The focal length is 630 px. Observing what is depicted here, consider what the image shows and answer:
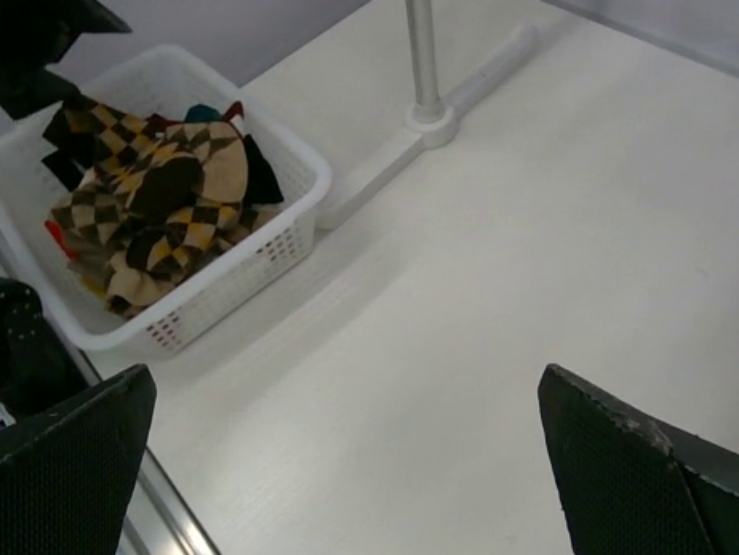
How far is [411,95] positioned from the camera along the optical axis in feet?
2.485

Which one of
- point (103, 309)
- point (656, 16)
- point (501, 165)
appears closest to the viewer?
point (103, 309)

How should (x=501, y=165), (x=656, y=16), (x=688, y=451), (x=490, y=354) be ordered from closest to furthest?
(x=688, y=451), (x=490, y=354), (x=501, y=165), (x=656, y=16)

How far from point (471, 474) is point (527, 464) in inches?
1.71

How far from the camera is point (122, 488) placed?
0.127m

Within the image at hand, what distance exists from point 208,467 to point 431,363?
0.208 meters

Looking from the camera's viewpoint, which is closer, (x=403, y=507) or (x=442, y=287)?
(x=403, y=507)

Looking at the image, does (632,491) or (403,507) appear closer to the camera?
(632,491)

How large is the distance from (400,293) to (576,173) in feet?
0.736

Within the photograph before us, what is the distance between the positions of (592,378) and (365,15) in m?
0.605

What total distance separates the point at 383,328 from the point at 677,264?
10.61 inches

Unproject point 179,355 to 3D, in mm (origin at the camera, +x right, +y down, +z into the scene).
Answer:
(-180, 75, 592)

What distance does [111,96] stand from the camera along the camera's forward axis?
71.4 cm

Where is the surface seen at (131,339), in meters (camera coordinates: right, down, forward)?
(-0.193, 0.051, 0.504)

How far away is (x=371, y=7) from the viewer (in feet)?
2.897

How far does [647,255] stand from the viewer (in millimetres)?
572

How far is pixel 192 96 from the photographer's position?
721mm

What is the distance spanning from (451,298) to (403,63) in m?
0.362

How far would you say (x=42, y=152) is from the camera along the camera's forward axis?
69.4cm

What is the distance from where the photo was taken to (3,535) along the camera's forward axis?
0.084 meters

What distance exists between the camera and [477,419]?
50.8cm

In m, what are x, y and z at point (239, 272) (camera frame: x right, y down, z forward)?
(-0.115, -0.004, 0.554)

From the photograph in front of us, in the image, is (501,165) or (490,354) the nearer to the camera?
(490,354)
